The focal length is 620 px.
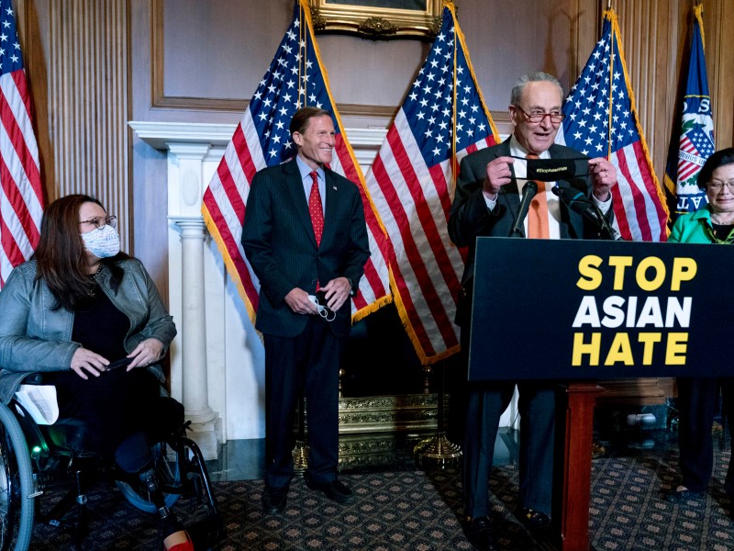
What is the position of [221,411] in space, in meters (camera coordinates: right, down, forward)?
(-0.82, 0.77, 3.54)

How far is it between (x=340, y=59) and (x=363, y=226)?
1.24 meters

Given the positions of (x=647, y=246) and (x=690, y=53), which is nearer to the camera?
(x=647, y=246)

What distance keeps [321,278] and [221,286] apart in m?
1.06

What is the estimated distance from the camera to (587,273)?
4.74ft

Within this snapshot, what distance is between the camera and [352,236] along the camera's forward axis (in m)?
2.77

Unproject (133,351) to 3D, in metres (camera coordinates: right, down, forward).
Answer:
(-0.80, 0.26, 2.14)

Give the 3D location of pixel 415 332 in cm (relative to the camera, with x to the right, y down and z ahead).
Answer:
(25, 30, 328)

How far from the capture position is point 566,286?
1.45 meters

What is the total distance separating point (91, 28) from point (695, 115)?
3.37m

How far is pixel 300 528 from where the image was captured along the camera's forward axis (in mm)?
2381

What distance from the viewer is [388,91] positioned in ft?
11.7

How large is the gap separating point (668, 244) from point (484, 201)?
61cm

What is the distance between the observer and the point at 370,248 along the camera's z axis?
3.22 meters

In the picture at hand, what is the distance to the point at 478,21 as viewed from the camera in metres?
3.62

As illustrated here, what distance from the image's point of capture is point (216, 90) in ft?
11.2

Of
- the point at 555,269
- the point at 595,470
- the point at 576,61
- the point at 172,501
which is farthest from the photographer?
the point at 576,61

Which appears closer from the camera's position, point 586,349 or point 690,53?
point 586,349

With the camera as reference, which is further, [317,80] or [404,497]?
[317,80]

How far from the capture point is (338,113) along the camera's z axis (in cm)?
323

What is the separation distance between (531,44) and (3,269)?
10.2ft

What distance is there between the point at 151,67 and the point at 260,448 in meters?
2.12

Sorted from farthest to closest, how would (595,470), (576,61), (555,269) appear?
(576,61)
(595,470)
(555,269)
